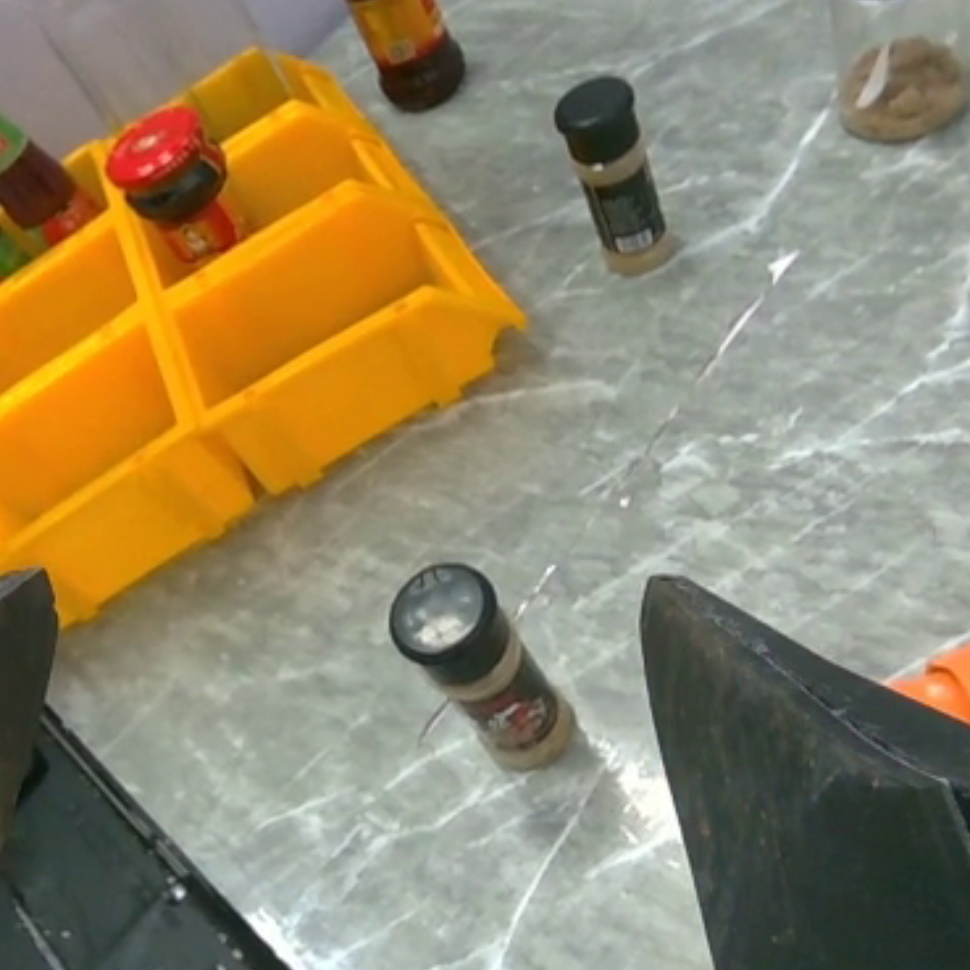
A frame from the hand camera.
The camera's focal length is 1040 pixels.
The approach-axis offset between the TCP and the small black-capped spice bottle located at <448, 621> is 0.112 m.
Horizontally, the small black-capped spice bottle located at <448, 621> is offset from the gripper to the right.
